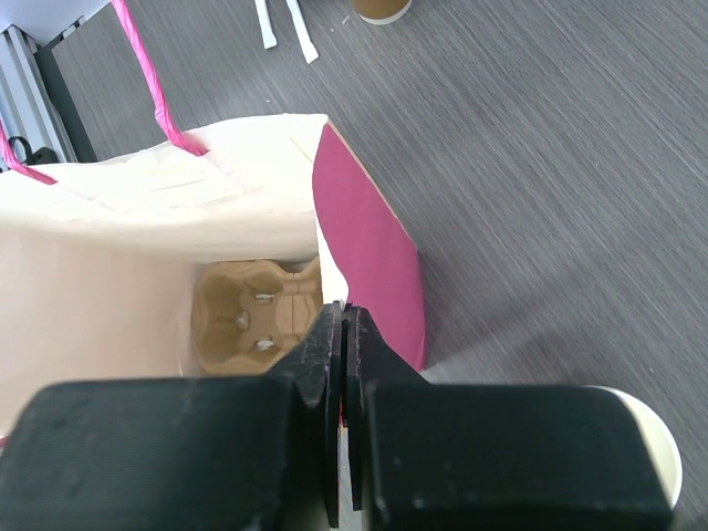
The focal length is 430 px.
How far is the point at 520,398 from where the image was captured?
0.034 metres

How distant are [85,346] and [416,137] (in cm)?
32.5

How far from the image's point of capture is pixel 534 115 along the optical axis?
0.394 meters

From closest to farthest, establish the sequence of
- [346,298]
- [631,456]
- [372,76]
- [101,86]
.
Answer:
1. [631,456]
2. [346,298]
3. [372,76]
4. [101,86]

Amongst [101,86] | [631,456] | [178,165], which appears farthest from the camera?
[101,86]

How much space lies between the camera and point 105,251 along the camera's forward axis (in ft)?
0.952

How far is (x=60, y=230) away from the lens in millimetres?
250

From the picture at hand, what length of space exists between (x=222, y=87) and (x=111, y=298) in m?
0.296

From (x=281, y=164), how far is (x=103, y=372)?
0.683 feet

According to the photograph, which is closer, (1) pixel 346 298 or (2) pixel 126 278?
(1) pixel 346 298

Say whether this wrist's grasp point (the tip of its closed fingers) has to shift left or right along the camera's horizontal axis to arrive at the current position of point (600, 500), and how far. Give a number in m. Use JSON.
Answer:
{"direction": "right", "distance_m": 0.020}

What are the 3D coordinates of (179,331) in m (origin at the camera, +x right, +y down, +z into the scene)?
(-0.152, 0.057, 0.373)

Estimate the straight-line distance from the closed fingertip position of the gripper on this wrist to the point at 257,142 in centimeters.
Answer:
7.5

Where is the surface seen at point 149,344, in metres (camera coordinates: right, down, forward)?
(-0.160, 0.062, 0.335)

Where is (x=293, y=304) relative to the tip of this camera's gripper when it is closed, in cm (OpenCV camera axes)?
(-5.3, 1.8, 24.4)

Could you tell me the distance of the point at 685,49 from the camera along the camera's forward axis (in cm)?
36.9

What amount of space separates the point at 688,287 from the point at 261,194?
0.340 metres

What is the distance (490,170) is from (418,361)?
18.5 centimetres

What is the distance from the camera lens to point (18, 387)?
9.03 inches

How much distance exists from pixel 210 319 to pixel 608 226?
35.2 centimetres

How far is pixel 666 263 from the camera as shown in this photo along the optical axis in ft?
1.140

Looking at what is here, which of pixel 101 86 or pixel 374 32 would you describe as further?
pixel 101 86

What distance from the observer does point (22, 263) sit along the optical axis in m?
0.236

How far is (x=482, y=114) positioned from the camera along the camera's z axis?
406 mm

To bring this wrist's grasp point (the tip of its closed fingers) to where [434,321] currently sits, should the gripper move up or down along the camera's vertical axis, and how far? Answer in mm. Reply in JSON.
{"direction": "down", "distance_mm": 32}

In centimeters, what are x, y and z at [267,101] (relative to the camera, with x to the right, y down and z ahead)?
(-9.7, -17.9, 47.1)

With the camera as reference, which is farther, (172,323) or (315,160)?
(172,323)
